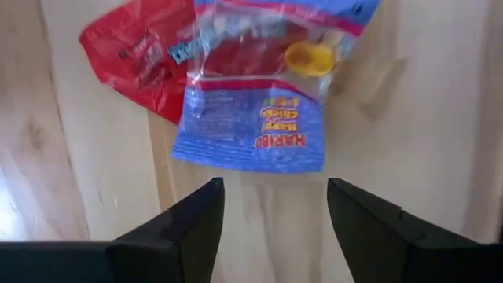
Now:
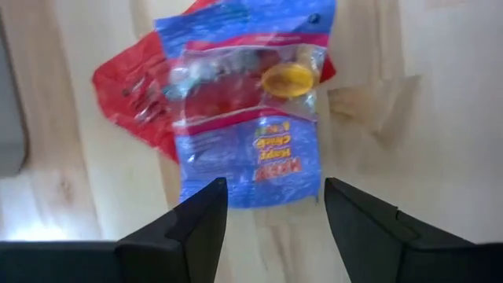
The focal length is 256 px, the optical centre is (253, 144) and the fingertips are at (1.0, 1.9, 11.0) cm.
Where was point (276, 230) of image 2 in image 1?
[261, 190]
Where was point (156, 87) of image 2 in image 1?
[158, 48]
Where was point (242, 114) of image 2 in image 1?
[256, 81]
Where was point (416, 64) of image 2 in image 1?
[405, 49]
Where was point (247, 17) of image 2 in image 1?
out of view
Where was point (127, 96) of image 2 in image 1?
[124, 57]
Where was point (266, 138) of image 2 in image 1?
[274, 110]
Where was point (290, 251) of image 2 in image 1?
[272, 209]
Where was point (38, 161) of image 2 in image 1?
[1, 99]
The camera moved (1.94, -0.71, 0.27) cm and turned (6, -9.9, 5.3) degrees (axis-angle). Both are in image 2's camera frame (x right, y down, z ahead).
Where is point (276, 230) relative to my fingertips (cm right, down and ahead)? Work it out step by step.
In image 1: (261, 190)
Lens distortion: small
Without the rotation = (261, 190) rotated by (-6, 9.9, -5.3) degrees = (312, 217)
Parallax in x = 312 - 276 = 36 px
Pixels from centre = 312 - 253 = 59 px
Depth = (focal length × move right - pixels from centre × move ahead) / parallax = (256 × 1.94 - 59 × 0.27) / 36 = (496.64 - 15.93) / 36 = 480.71 / 36 = 13.4 cm
Right of the camera = (x - centre x) × depth / focal length = (276 - 253) × 13.4 / 256 = 1.2 cm
Down from the camera = (y - centre y) × depth / focal length = (230 - 144) × 13.4 / 256 = 4.5 cm
From the fingertips = (right, down, depth) - fingertips = (1.2, 4.5, 13.4) - (1.0, 1.9, 11.0) = (0.2, 2.6, 2.4) cm
Between the fingers? no
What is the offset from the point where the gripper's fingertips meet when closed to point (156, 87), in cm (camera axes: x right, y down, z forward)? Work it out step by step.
In image 1: (158, 48)
Lens distortion: small
Without the rotation = (158, 48) rotated by (-6, 9.9, -5.3) degrees = (201, 88)
Parallax in x = 201 - 156 = 45 px
Pixels from centre = 201 - 253 = -52 px
Depth = (focal length × move right - pixels from centre × move ahead) / parallax = (256 × 1.94 - (-52) × 0.27) / 45 = (496.64 - (-14.04)) / 45 = 510.68 / 45 = 11.3 cm
Right of the camera = (x - centre x) × depth / focal length = (156 - 253) × 11.3 / 256 = -4.3 cm
Down from the camera = (y - centre y) × depth / focal length = (87 - 144) × 11.3 / 256 = -2.5 cm
From the fingertips = (right, down, depth) - fingertips = (-4.3, -2.5, 11.3) - (1.0, 1.9, 11.0) = (-5.3, -4.4, 0.3) cm
Between the fingers? no
